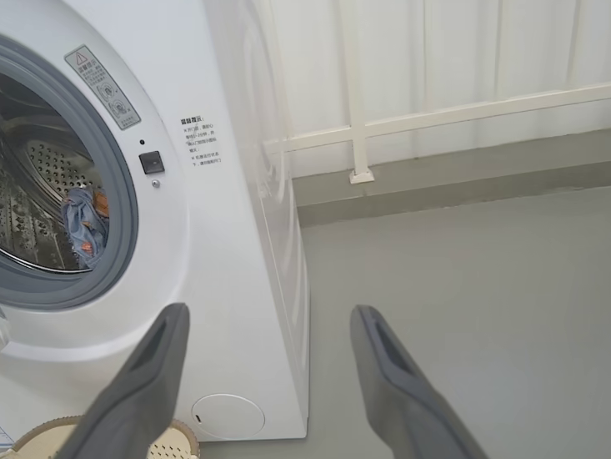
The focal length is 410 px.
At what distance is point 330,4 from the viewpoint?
1051mm

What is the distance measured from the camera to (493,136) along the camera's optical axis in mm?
1242

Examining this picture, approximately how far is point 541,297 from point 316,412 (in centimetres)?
47.2

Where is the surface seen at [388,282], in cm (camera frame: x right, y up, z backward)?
(17.3, -11.5, -89.5)

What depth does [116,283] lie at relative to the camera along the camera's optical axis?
47.3cm

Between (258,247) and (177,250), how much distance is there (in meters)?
0.10

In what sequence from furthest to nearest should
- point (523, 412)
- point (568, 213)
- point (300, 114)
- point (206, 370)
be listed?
point (300, 114)
point (568, 213)
point (523, 412)
point (206, 370)

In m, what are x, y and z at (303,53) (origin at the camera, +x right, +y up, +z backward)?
(-0.007, 0.462, -1.103)

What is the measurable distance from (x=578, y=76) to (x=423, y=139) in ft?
1.32

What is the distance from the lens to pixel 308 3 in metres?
1.05

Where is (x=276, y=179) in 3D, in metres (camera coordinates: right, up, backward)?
(-0.042, 0.070, -0.577)

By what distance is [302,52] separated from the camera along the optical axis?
1.10 m

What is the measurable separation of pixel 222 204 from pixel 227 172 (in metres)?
0.03

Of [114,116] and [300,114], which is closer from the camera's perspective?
[114,116]

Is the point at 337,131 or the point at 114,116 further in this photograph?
the point at 337,131

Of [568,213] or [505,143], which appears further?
[505,143]

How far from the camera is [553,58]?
1117 millimetres

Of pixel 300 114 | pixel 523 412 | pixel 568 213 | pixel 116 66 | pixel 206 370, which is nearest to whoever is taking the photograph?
pixel 116 66

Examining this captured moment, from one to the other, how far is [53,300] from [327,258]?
25.44 inches

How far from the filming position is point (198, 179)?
387 millimetres

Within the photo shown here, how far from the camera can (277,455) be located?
0.56 metres

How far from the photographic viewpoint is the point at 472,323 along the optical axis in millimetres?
753

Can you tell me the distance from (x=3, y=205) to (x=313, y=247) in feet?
2.27
